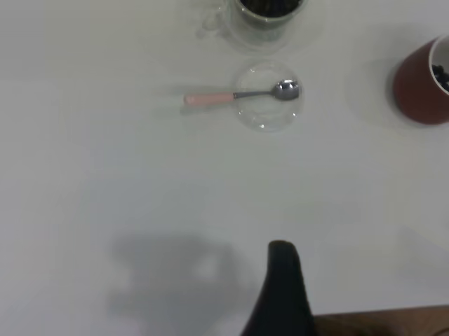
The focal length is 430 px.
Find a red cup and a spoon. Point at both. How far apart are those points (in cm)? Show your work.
Red cup: at (421, 97), depth ≈ 47.4 cm
Spoon: at (285, 90), depth ≈ 52.0 cm
Gap in the image plane ≈ 14.3 cm
Depth gap = 52.0 - 47.4 = 4.6 cm
Straight-line distance = sqrt(gap in the image plane^2 + depth gap^2) = sqrt(14.3^2 + 4.6^2) = 15.0 cm
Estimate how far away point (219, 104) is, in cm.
52.0
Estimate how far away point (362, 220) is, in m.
0.510
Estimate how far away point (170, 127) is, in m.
0.511
